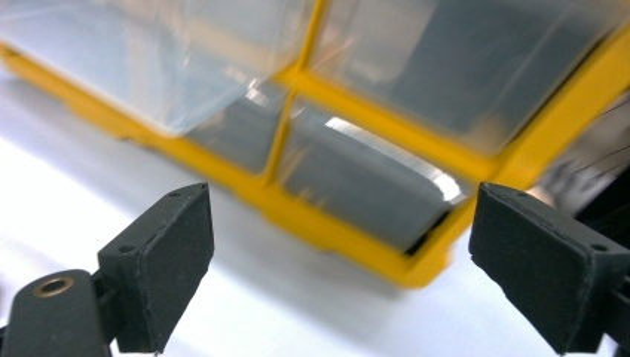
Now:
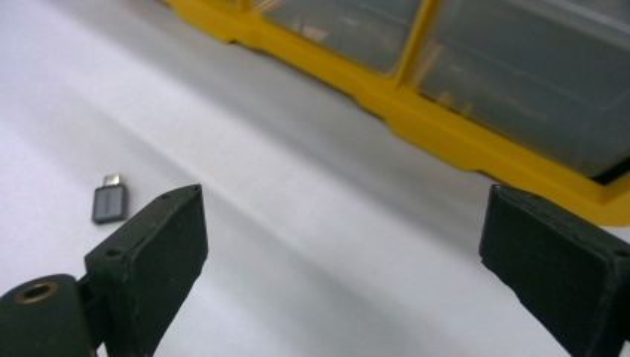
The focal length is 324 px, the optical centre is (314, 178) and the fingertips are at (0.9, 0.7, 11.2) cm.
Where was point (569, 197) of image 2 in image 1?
[391, 266]
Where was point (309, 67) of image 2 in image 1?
[197, 165]
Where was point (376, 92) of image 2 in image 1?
[252, 188]
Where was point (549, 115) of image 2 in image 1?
[377, 200]
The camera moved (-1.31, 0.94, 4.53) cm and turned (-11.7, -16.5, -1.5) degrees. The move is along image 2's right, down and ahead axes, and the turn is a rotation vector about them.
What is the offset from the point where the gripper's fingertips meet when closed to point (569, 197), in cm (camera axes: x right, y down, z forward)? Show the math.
In image 1: (391, 266)
Lens distortion: small
With the camera's turn undone = (391, 266) rotated by (11.7, 16.5, 1.5) degrees = (493, 207)
Shift in x = 493 − 569 = -76 px
Pixels from centre = 493 − 314 = 179 px
Depth = (focal length × move right − pixels from centre × move ahead) / shift = (324 × (-1.31) − 179 × 4.53) / (-76) = (-424.44 − 810.87) / (-76) = -1235.31 / (-76) = 16.3 cm
Right of the camera ≈ 13.0 cm
Down from the camera ≈ 1.0 cm
From the fingertips = (right, down, depth) − fingertips = (13.0, 1.0, 16.3) − (0.9, 0.7, 11.2) = (12.1, 0.3, 5.1) cm
Between the fingers? no
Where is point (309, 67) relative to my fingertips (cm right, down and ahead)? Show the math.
In image 1: (197, 165)
Lens distortion: small
With the camera's turn undone = (197, 165) rotated by (11.7, 16.5, 1.5) degrees = (295, 98)
Shift in y = 98 − 67 = 31 px
Pixels from centre = 98 − 178 = -80 px
Depth = (focal length × move down − pixels from centre × move ahead) / shift = (324 × 0.94 − (-80) × 4.53) / 31 = (304.56 − (-362.4)) / 31 = 666.96 / 31 = 21.5 cm
Right of the camera = (x − centre x) × depth / focal length = (309 − 314) × 21.5 / 324 = -0.3 cm
Down from the camera = (y − centre y) × depth / focal length = (67 − 178) × 21.5 / 324 = -7.4 cm
From the fingertips = (right, down, depth) − fingertips = (-0.3, -7.4, 21.5) − (0.9, 0.7, 11.2) = (-1.2, -8.1, 10.3) cm
Between the fingers? no
